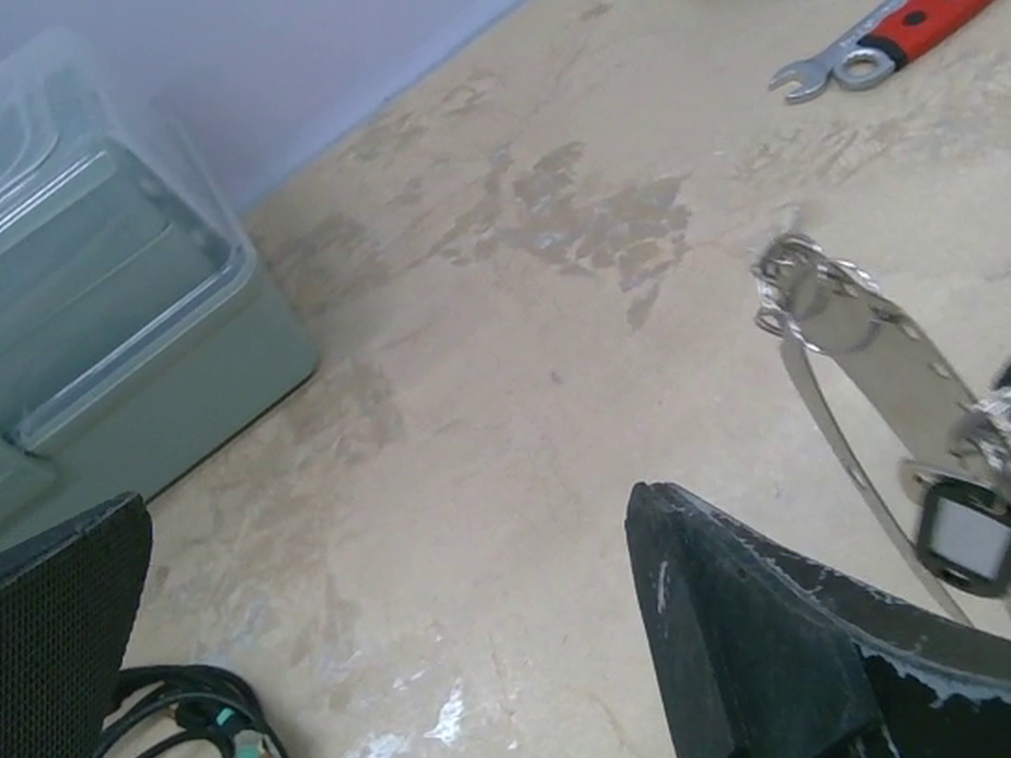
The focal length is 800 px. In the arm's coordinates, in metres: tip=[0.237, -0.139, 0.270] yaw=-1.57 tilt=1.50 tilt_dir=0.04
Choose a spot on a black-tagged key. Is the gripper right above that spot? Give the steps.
Black-tagged key: at (972, 541)
Spot straight below the gripper: (664, 756)
Offset right in the image ≈ 0.100 m
Offset up in the image ≈ -0.001 m
Image right, in the arm's axes = (cos(yaw), sin(yaw)) = (cos(-1.57), sin(-1.57)) = (0.001, -1.000)
Image up, in the arm's axes = (-sin(yaw), cos(yaw)) = (1.000, 0.001)
Move = offset right · image right + offset up · image up = 0.100 · (0.001, -1.000) + (-0.001) · (1.000, 0.001) = (-0.001, -0.100) m
Target = tip + move = (0.237, -0.139) + (-0.001, -0.100) = (0.236, -0.239) m
Distance to move = √((-0.001)² + (-0.100)²) = 0.100 m
Lined up (within 0.02 m)? 0.100 ≥ 0.02, so no
